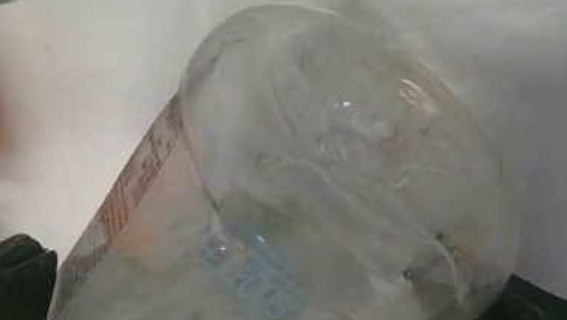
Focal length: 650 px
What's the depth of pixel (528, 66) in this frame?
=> Approx. 12.7 centimeters.
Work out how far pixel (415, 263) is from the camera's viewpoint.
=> Approx. 10.9 centimeters.
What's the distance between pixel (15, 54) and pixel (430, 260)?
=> Approx. 13.5 centimeters.
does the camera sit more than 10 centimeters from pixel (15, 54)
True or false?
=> True.
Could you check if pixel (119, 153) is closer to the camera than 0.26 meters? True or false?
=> True.
